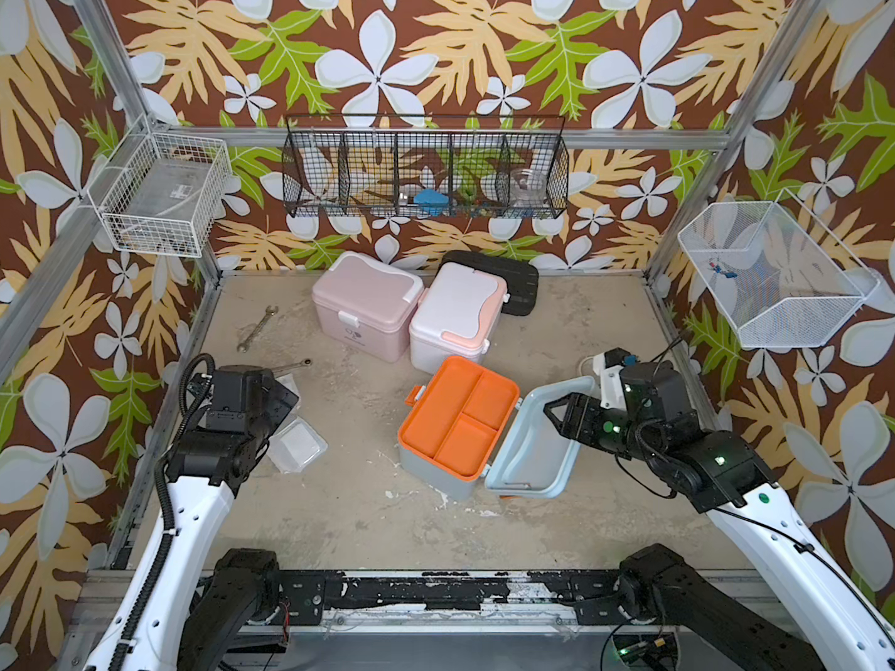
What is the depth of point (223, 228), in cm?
115.5
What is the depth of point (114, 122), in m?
0.86
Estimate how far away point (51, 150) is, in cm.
70.4
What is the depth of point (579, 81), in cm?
87.7
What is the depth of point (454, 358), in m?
0.93
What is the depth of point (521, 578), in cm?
78.8
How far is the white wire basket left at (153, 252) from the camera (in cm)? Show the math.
Physical size ≈ 16.1 cm
Opposite edges: (105, 248), (201, 255)
Size in pixels = √((201 - 105)² + (255 - 248)²) = 96 px
Focal length ≈ 460 px
Depth = focal length · physical size / size in pixels = 460 · 16.1 / 96 = 77.1 cm
